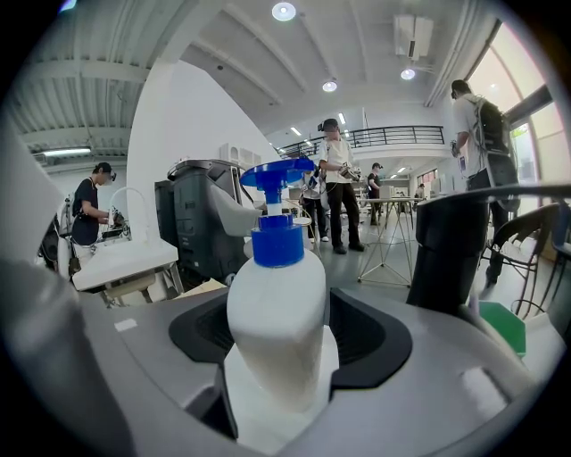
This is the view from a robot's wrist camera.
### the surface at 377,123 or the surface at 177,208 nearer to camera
surface at 177,208

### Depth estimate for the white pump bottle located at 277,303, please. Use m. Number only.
0.06

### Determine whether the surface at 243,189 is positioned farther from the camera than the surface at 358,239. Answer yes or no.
No

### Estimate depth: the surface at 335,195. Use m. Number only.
1.54

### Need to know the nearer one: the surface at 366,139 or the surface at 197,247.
surface at 197,247

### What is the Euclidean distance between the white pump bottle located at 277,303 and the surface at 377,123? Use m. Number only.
6.13

